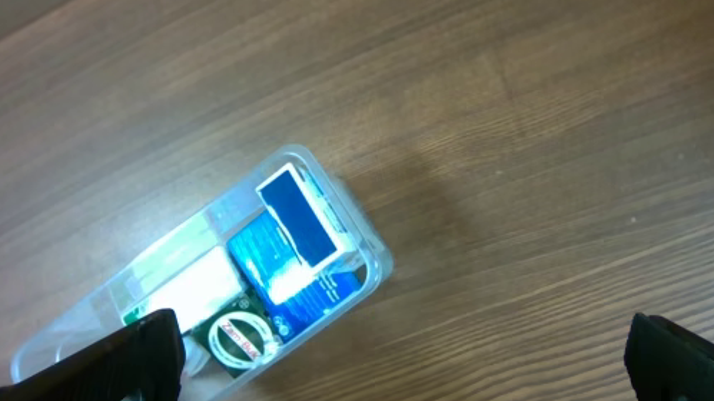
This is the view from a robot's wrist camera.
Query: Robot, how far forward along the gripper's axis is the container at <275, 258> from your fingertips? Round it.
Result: 27 cm
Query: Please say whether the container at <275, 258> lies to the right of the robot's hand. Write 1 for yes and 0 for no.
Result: 0
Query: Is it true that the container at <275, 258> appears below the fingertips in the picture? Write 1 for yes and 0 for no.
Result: 0
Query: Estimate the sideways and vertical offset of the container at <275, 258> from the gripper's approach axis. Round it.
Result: left 13 cm; down 18 cm
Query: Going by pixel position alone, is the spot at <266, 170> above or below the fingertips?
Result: above
